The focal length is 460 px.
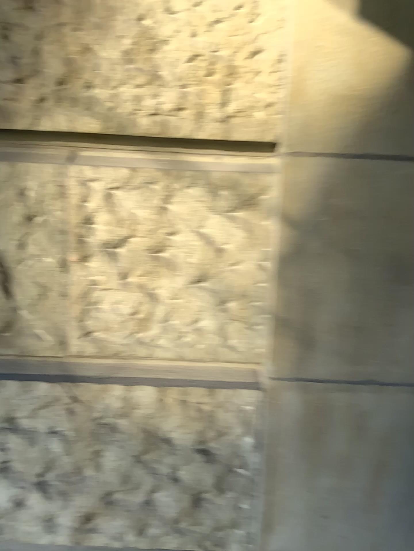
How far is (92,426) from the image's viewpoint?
1.12 metres

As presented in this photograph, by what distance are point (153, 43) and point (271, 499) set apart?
1.08 metres

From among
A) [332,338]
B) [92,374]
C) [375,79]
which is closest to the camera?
[375,79]

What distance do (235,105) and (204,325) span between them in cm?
50

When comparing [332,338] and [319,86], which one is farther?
[332,338]

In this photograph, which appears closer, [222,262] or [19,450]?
[222,262]

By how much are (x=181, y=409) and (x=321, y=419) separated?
332 mm

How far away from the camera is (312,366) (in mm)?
1049

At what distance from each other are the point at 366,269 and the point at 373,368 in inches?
9.1

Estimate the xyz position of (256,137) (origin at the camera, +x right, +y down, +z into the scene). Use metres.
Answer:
(0.11, -0.29, 0.99)

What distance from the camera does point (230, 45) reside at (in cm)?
96

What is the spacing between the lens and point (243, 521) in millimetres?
1147

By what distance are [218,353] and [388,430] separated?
1.44 feet

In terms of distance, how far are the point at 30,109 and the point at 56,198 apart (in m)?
0.20

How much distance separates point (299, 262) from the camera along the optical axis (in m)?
1.01

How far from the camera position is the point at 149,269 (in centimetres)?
105

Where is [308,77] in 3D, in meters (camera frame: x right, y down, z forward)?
(0.21, -0.40, 0.95)

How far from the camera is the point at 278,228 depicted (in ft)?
3.35

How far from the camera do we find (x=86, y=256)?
104 cm

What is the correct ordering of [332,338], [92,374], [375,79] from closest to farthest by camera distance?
[375,79]
[332,338]
[92,374]

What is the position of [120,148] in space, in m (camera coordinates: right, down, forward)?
(-0.20, -0.28, 1.05)

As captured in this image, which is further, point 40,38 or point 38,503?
point 38,503

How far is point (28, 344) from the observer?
1.09m
